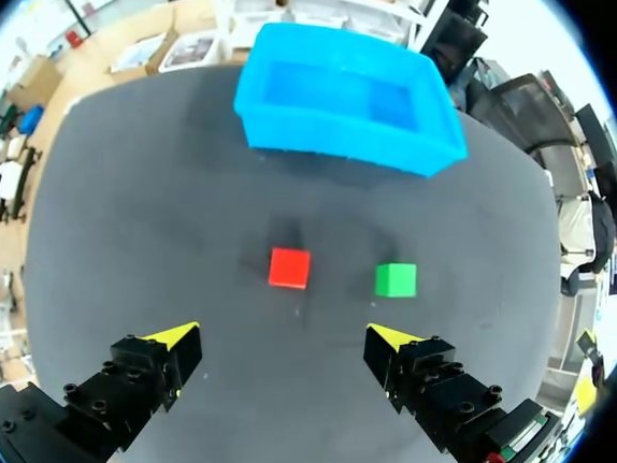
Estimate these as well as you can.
**width check, the red cube at (290, 264) vs 6 cm: is it wider
Yes or no?**
No.

**Tell me how far it is between the blue plastic box at (339, 92) and the green cube at (396, 278). I need it in cm.**
23.4 cm.

**Can you tell me which is farther away, the green cube at (396, 278) or the blue plastic box at (339, 92)?**
The blue plastic box.

**Give me the depth of the red cube at (290, 264). I need it in cm.**
18.4 cm.

